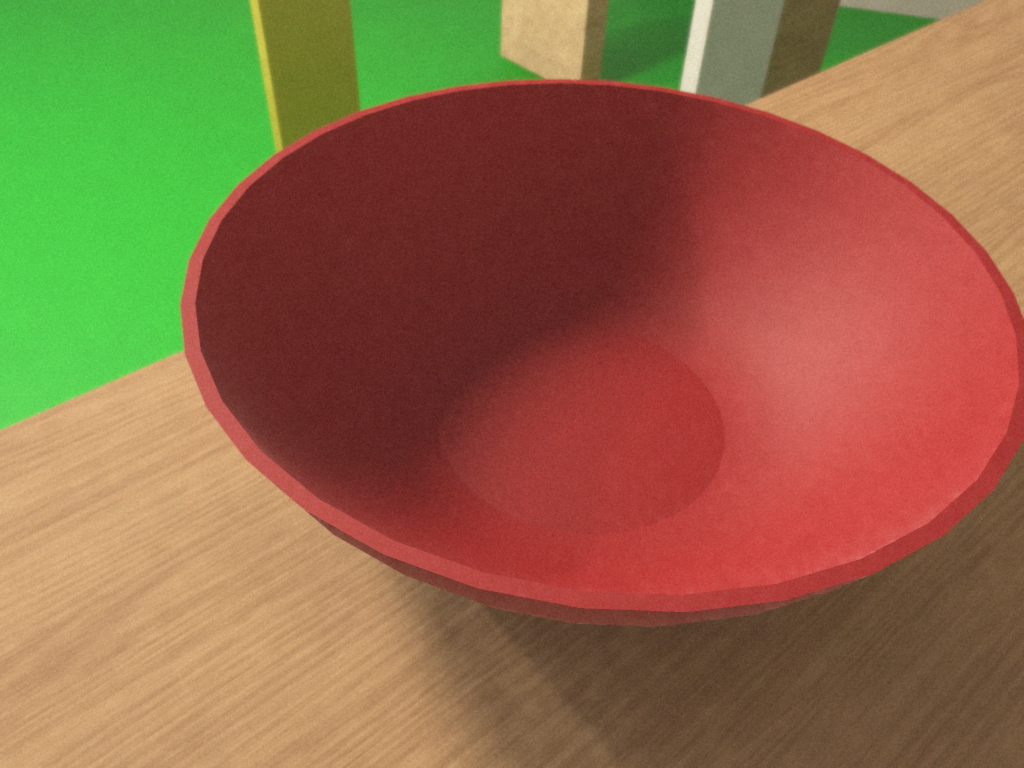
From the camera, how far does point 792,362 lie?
23.6cm

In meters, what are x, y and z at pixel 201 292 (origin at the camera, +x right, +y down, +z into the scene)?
(-0.066, -0.020, 0.183)

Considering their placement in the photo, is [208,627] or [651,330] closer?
[208,627]

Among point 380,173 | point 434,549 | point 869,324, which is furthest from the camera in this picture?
point 380,173

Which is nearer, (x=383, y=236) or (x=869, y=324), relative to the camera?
(x=869, y=324)

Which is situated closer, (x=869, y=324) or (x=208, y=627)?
(x=208, y=627)

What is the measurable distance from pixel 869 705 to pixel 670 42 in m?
2.360

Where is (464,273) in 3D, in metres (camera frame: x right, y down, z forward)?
(-0.014, -0.034, 0.261)

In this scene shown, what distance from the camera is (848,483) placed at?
0.195 m

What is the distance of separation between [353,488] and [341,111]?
160.3cm

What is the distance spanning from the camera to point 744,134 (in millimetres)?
252

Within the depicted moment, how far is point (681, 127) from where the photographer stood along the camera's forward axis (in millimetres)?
259

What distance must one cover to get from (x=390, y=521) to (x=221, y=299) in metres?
0.062

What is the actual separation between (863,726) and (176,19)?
8.376 ft

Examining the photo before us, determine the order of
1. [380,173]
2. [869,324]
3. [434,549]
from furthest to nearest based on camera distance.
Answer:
[380,173] → [869,324] → [434,549]

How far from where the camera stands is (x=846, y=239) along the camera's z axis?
0.772 ft

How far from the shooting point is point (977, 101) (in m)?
0.391

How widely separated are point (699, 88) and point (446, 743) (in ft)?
5.188

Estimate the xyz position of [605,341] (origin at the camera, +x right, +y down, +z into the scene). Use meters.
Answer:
(0.028, -0.013, 0.255)

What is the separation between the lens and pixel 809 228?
0.244 meters

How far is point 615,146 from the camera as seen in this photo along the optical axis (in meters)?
0.265

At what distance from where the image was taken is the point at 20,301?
142.6 cm

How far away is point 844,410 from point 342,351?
5.13 inches
